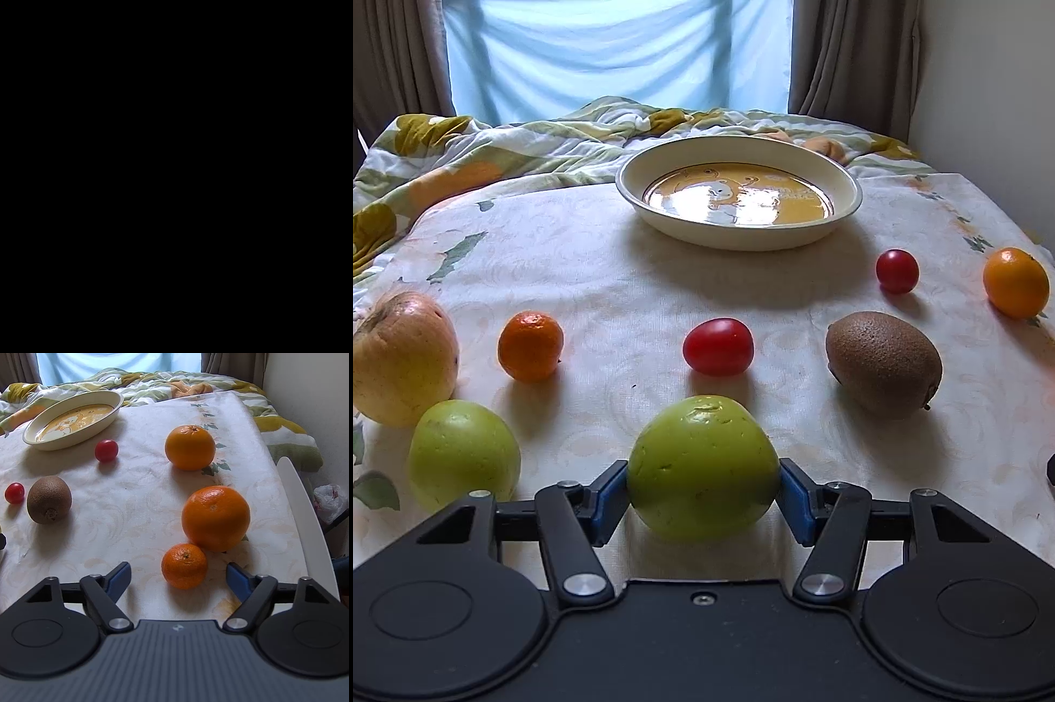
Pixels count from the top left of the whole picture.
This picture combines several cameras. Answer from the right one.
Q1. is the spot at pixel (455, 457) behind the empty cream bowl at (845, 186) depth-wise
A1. no

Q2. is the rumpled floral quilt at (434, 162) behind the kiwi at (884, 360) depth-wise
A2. yes

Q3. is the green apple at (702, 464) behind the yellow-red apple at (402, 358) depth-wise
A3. no

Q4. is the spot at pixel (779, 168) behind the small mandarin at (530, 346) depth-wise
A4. yes

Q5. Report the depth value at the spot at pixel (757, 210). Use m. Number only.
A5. 0.308

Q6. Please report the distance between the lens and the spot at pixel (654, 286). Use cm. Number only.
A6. 24.9

